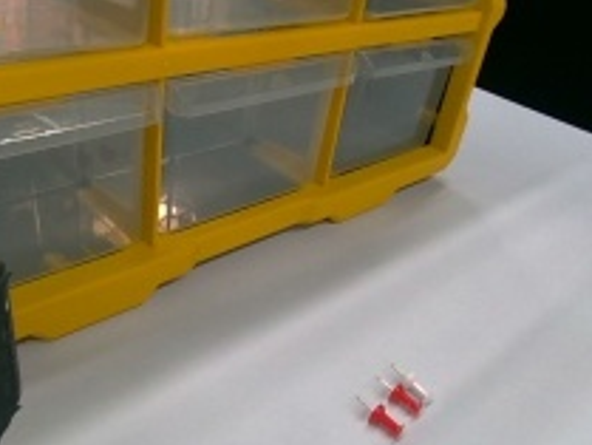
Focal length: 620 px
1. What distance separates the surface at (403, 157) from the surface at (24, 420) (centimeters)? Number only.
29.6
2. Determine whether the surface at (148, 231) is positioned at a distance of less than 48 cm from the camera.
yes
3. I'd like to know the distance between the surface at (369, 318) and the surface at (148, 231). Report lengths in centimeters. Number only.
11.8
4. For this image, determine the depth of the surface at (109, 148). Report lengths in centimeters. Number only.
25.1
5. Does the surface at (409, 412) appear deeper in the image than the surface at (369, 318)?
no
